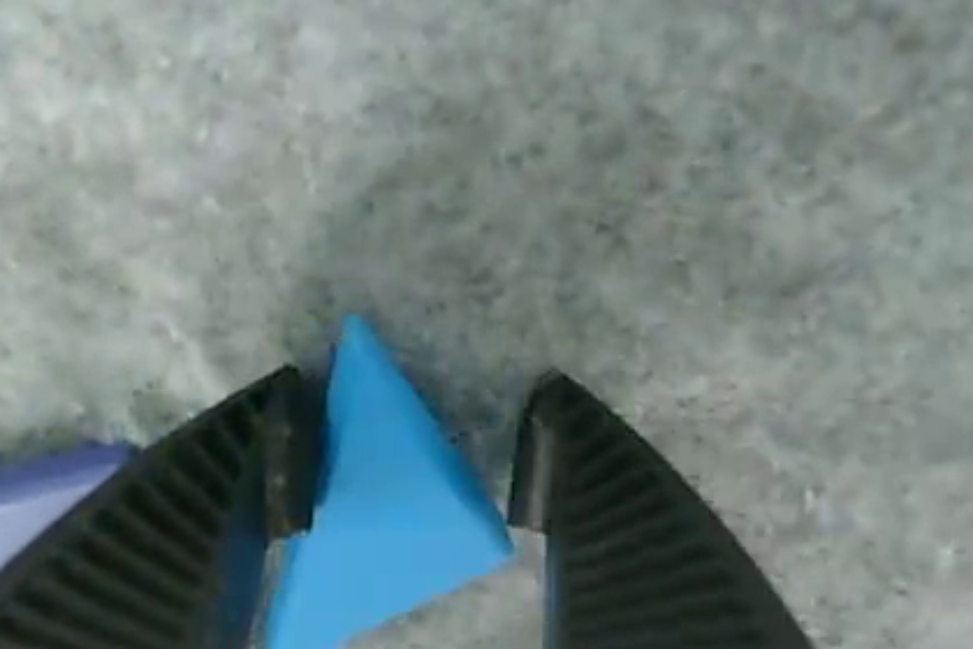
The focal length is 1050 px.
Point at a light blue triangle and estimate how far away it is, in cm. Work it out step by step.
Position in the image: (408, 524)
Edge pixels: (321, 499), (510, 548)
Size in pixels = √((510 - 321)² + (548 - 499)²) = 195 px
Real size ≈ 2.2 cm
Depth = focal length · real size / size in pixels = 1050 · 2.2 / 195 = 11.8 cm
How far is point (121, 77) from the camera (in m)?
0.100
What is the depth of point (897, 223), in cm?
10.3
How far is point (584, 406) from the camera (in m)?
0.112
